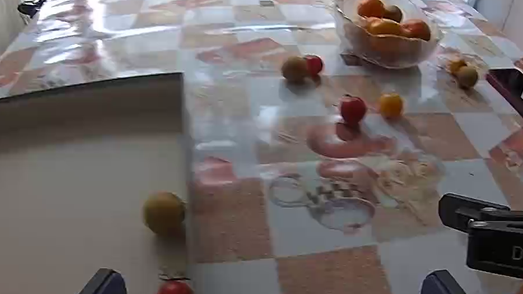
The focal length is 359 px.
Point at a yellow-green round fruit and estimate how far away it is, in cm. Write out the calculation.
Pixel: (163, 212)
Edges: (142, 213), (185, 213)
Span in pixels = 185 - 142 = 43 px
Real span ≈ 2.5 cm
Depth = focal length * real span / span in pixels = 359 * 2.5 / 43 = 20.9 cm
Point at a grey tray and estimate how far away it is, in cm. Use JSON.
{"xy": [49, 191], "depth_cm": 22.8}
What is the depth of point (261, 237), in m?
0.22
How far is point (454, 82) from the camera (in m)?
0.37
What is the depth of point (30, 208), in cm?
21.6
